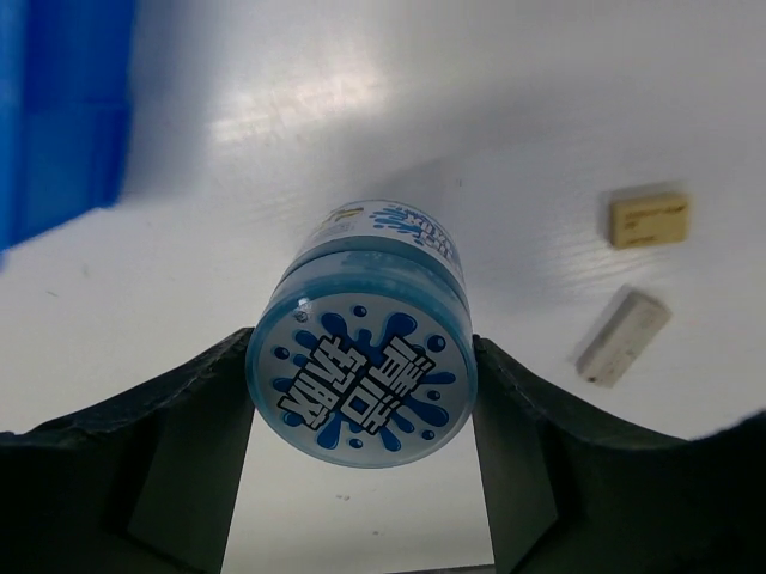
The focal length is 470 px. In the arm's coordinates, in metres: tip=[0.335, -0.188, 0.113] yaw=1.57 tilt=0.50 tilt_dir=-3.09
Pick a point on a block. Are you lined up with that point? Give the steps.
Block: at (642, 316)
Where the gripper would land: (363, 343)
Offset right in the picture: about 0.136 m
Offset up in the picture: about -0.030 m, ignoring height (the point only appears above the landing spot because of the viewpoint)
Picture right, in the arm's axes = (cos(yaw), sin(yaw)) = (cos(1.57), sin(1.57)) = (0.001, 1.000)
Picture up, in the arm's axes = (-sin(yaw), cos(yaw)) = (-1.000, 0.001)
Move = offset right * picture right + offset up * picture up = 0.136 * (0.001, 1.000) + (-0.030) * (-1.000, 0.001) = (0.030, 0.136) m
Target = tip + move = (0.335, -0.188) + (0.030, 0.136) = (0.365, -0.052) m
Length of the move = sqrt(0.030^2 + 0.136^2) = 0.139 m
Lined up (within 0.02 m)? 0.139 >= 0.02, so no
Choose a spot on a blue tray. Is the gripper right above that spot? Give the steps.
Blue tray: at (65, 48)
Where the gripper would land: (363, 343)
Offset right in the picture: about -0.114 m
Offset up in the picture: about 0.090 m
Picture right, in the arm's axes = (cos(yaw), sin(yaw)) = (cos(1.57), sin(1.57)) = (0.001, 1.000)
Picture up, in the arm's axes = (-sin(yaw), cos(yaw)) = (-1.000, 0.001)
Move = offset right * picture right + offset up * picture up = -0.114 * (0.001, 1.000) + 0.090 * (-1.000, 0.001) = (-0.090, -0.114) m
Target = tip + move = (0.335, -0.188) + (-0.090, -0.114) = (0.245, -0.302) m
Length of the move = sqrt((-0.090)^2 + (-0.114)^2) = 0.145 m
Lined up (within 0.02 m)? 0.145 >= 0.02, so no
